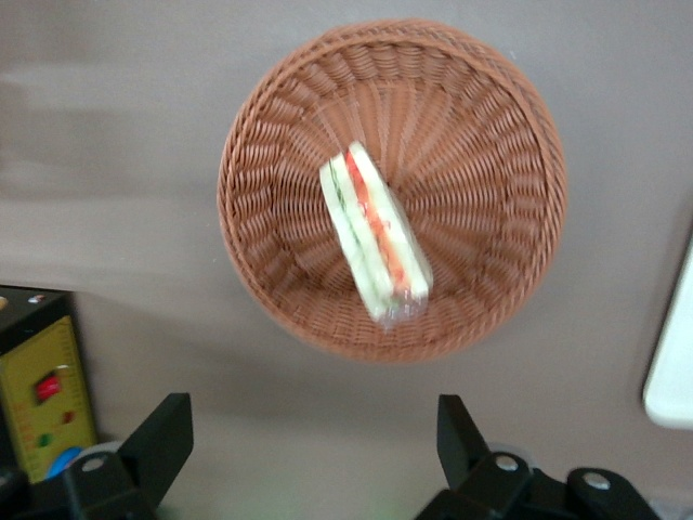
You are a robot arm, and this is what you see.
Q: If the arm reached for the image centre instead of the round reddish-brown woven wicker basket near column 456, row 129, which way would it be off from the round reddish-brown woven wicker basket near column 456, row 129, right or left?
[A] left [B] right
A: A
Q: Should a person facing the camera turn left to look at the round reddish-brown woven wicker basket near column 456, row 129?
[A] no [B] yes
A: B
